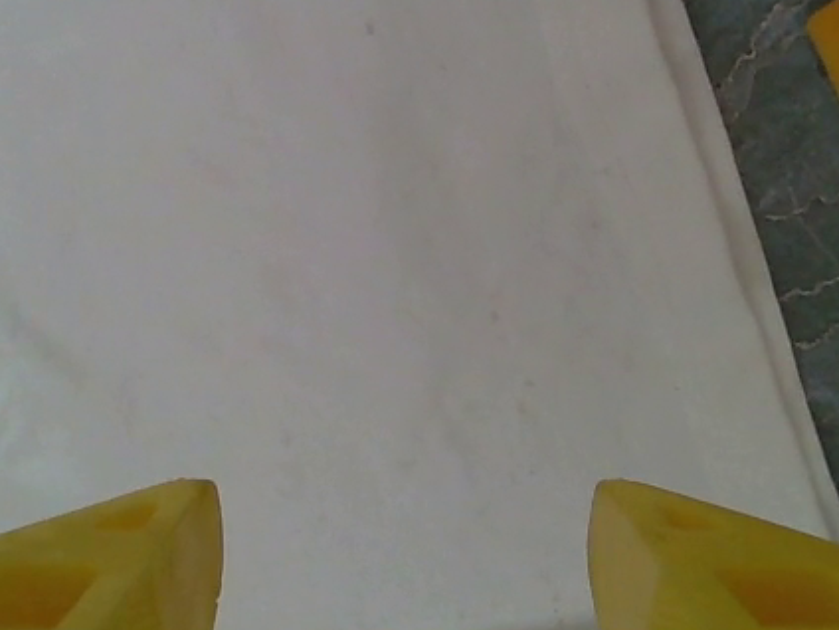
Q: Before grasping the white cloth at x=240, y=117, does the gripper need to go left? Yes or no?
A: Yes.
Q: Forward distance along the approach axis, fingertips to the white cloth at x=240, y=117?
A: About 10.3 centimeters.
